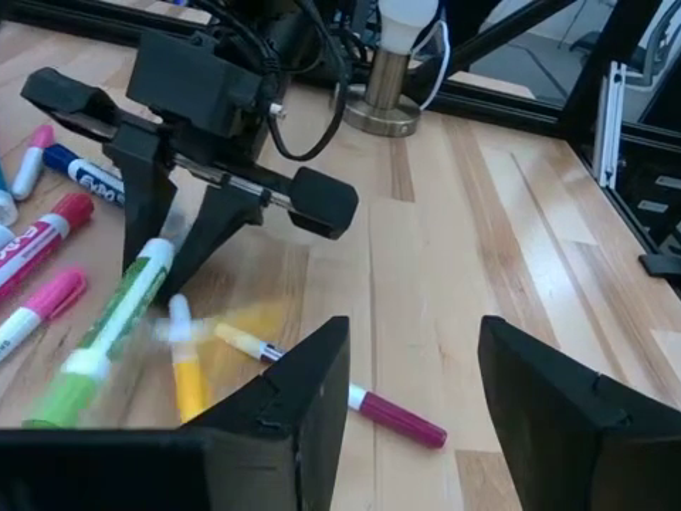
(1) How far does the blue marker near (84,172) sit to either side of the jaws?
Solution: Left 21.3 centimetres
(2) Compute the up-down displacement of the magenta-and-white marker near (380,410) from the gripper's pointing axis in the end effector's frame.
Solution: Down 9.9 centimetres
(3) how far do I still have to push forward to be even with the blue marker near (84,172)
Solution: 22.1 centimetres
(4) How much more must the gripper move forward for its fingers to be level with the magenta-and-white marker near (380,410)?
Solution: 10.0 centimetres
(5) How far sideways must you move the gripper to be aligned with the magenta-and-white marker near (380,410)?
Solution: Left 0.8 centimetres
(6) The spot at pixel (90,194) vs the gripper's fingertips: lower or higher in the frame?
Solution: Higher
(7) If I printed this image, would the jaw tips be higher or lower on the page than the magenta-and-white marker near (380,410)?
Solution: Higher
